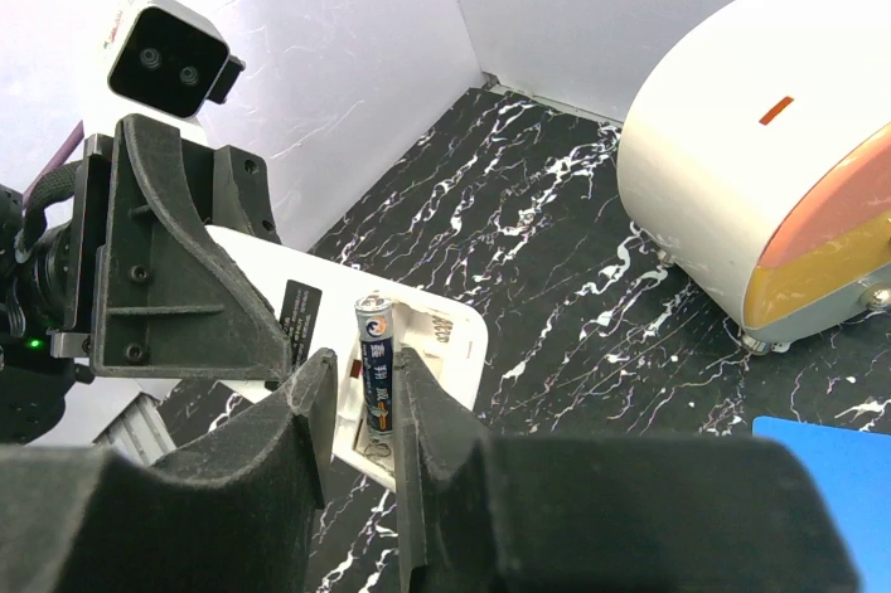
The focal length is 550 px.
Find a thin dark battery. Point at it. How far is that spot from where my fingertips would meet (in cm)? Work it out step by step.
Where the fingertips would meet: at (361, 361), depth ≈ 14.9 cm
Thin dark battery: at (372, 306), depth ≈ 14.5 cm
Forward = object depth - fingertip depth = 14.5 - 14.9 = -0.4 cm
Right of the fingertips ≈ 0.3 cm
Down from the fingertips ≈ -1.5 cm
Total distance = sqrt(forward^2 + right^2 + down^2) = sqrt((-0.4)^2 + 0.3^2 + (-1.5)^2) = 1.6 cm
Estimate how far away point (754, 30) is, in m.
0.389
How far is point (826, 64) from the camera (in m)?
0.346
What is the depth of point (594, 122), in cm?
74.3
